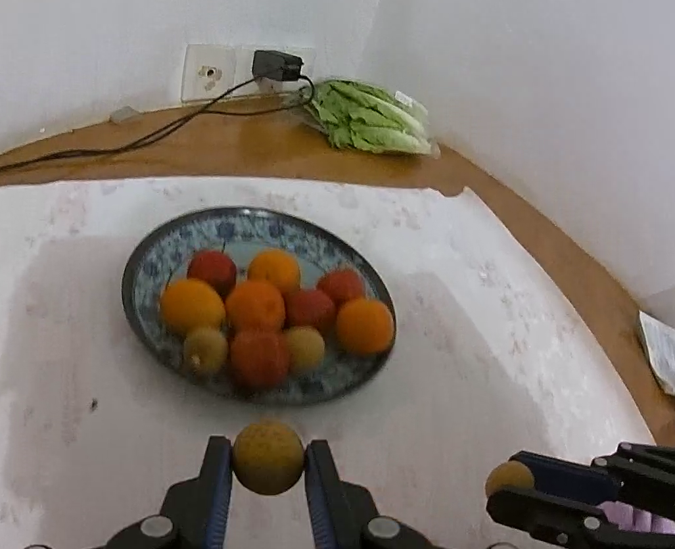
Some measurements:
Question: does the brownish bumpy fruit @ 268,458 sit further than 20 cm away from the lens
Answer: no

Question: does the patterned plate @ 150,266 sit further than 40 cm away from the lens
Answer: no

Question: does the spot at pixel 216,171 sit further than 58 cm away from the lens
Answer: no

Question: does the spot at pixel 109,404 sit further than 10 cm away from the lens
Answer: yes

Question: does the spot at pixel 225,329 sit further than 50 cm away from the lens
Answer: no

Question: does the spot at pixel 530,441 sit further than 12 cm away from the lens
Answer: yes

Question: nearer the camera? the spot at pixel 399,305 or the spot at pixel 357,139
Answer: the spot at pixel 399,305

